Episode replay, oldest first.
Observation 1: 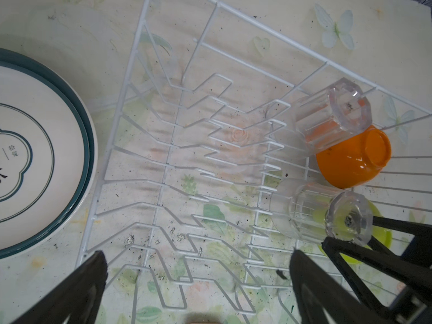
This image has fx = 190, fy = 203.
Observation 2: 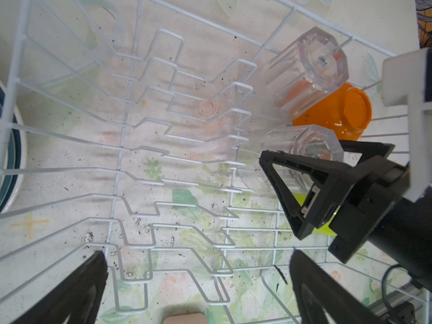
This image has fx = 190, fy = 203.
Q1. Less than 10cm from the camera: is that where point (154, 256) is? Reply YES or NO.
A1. NO.

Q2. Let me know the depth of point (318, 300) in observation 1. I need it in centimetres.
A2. 8.2cm.

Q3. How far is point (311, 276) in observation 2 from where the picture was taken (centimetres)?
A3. 8.5cm.

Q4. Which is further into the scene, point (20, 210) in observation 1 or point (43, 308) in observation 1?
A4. Point (20, 210) in observation 1.

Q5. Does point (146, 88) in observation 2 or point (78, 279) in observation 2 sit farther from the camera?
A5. Point (146, 88) in observation 2.

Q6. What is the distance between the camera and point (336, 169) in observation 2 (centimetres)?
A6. 13.9cm.

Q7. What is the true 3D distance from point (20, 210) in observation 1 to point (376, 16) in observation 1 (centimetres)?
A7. 71.8cm.

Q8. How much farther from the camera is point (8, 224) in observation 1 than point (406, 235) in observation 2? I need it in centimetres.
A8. 3.3cm.

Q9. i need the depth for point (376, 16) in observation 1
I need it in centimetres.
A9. 44.8cm.

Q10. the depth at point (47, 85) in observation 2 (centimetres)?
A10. 19.1cm.

